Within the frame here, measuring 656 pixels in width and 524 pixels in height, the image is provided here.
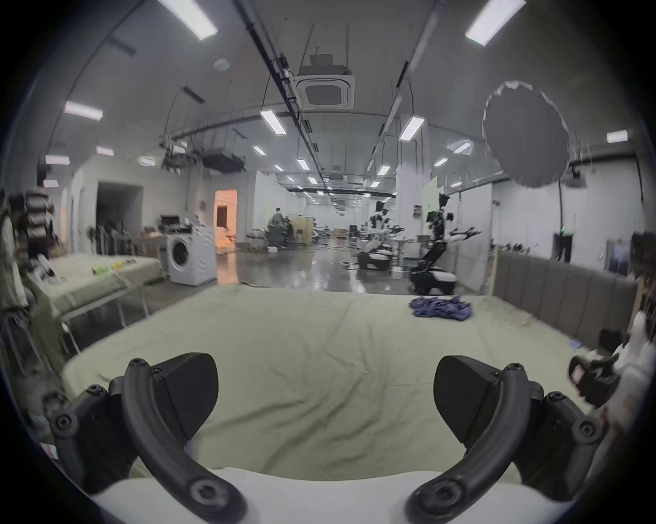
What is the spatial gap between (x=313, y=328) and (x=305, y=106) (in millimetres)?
3996

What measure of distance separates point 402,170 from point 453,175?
2778 mm

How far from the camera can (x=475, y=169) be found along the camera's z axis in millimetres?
5983

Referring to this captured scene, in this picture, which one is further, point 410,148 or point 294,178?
point 294,178

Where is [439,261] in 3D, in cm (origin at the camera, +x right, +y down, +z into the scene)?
(253.7, -2.8, 397.7)

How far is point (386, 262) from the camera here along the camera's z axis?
421.0 centimetres

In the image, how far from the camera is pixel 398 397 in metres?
0.363

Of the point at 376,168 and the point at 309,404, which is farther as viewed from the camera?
the point at 376,168

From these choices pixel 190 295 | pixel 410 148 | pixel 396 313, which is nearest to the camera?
pixel 396 313

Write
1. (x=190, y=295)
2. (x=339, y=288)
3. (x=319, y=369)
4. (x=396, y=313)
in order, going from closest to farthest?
(x=319, y=369)
(x=396, y=313)
(x=190, y=295)
(x=339, y=288)

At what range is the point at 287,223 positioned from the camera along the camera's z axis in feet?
22.884

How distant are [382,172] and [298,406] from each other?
789.2cm

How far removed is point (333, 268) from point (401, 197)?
3.658 m

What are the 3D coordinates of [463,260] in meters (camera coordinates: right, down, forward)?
(2.474, -0.054, 2.999)

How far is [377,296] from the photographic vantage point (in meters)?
1.109

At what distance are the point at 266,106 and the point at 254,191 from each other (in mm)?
3228

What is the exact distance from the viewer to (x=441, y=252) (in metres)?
2.570

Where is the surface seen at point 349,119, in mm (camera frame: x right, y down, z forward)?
(726, -4928, 5468)

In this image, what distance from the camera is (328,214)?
7.418 metres

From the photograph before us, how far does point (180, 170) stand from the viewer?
5384 millimetres

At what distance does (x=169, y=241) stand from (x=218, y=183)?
18.158ft

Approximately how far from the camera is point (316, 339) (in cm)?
62.7

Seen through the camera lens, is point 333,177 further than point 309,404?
Yes
